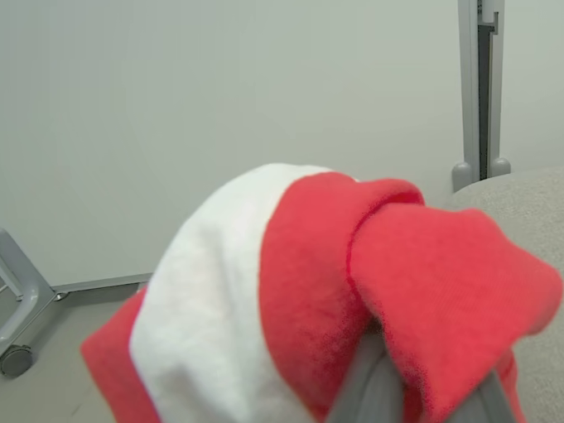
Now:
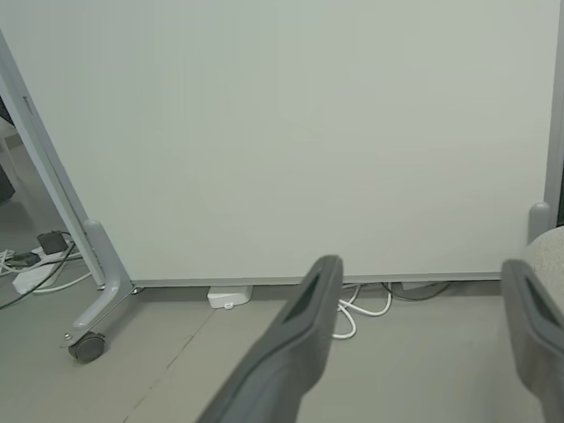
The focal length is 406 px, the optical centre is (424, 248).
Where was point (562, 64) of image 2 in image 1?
[466, 23]
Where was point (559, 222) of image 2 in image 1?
[482, 180]
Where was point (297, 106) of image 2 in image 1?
[199, 84]
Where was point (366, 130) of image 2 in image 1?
[277, 104]
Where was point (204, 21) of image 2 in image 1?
[82, 0]
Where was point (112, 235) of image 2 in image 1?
[20, 241]
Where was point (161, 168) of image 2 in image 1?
[61, 164]
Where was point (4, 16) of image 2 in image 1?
out of view
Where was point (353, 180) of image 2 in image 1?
[271, 157]
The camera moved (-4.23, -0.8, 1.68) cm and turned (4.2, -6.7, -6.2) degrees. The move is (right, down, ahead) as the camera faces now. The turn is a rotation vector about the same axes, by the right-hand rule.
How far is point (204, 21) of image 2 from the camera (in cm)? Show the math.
Same point in image 1: (82, 0)
Lens distortion: too large to triangulate
Estimated depth ≈ 64.5 cm
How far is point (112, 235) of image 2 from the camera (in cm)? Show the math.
Same point in image 1: (20, 241)
Lens distortion: too large to triangulate
Estimated depth ≈ 88.0 cm
